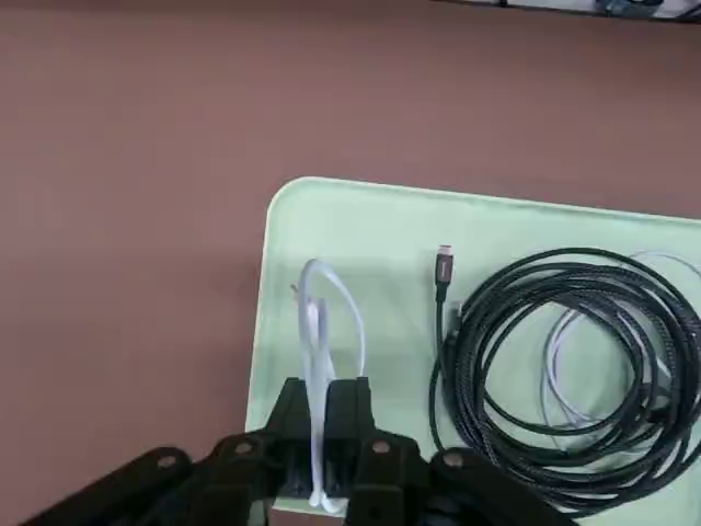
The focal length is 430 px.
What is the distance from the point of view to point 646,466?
32.4cm

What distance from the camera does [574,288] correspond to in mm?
323

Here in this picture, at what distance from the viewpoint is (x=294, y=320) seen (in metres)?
0.341

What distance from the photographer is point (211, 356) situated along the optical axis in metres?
0.344

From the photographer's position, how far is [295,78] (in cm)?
33.6

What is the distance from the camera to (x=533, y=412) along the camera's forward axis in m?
0.341

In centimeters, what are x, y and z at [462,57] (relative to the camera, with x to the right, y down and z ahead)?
(8.7, -16.7, 33.5)

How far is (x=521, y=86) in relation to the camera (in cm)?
33.5

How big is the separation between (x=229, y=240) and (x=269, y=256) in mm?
36

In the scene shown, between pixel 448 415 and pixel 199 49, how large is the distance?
356mm

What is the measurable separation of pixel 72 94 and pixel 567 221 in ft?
1.346

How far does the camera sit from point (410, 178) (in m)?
0.337

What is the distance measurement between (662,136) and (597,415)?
0.753ft

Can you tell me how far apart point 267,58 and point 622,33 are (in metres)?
0.282

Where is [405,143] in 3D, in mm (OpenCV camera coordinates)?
(41, -99, 337)

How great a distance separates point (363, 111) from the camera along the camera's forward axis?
337mm

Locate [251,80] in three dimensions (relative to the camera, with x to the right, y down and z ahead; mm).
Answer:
(-82, -149, 337)

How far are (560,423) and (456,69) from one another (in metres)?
0.296
